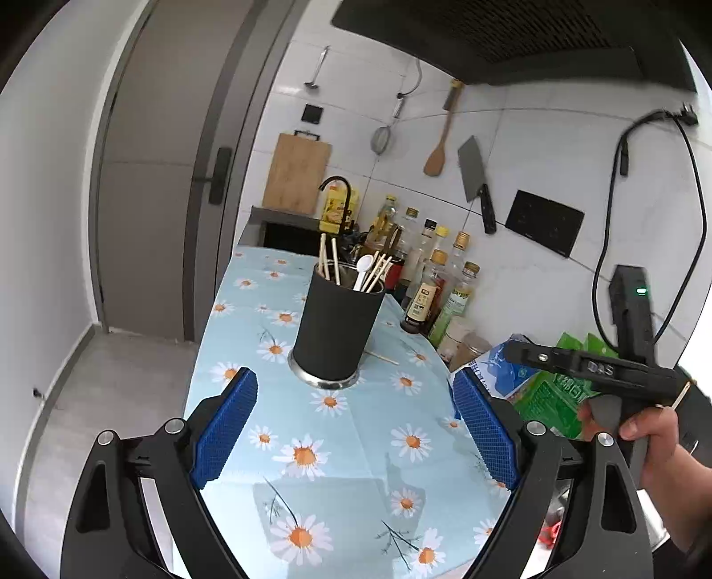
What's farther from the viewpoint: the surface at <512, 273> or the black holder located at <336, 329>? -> surface at <512, 273>
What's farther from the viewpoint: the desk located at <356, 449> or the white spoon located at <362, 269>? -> white spoon
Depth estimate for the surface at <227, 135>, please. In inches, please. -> 40.4
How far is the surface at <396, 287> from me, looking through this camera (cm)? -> 78.9
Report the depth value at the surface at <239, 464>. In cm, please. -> 24.4
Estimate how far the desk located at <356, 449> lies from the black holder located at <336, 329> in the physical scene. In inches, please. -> 6.4
